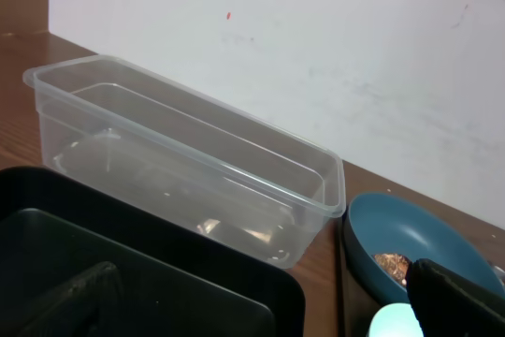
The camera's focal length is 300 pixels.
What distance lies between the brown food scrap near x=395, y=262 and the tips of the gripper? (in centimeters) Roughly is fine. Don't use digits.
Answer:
Thirty-one centimetres
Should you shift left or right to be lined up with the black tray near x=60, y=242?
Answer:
Left
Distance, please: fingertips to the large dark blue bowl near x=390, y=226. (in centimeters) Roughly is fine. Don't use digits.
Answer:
Thirty-nine centimetres
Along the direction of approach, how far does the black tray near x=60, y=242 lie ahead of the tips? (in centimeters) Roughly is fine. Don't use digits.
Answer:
Thirteen centimetres
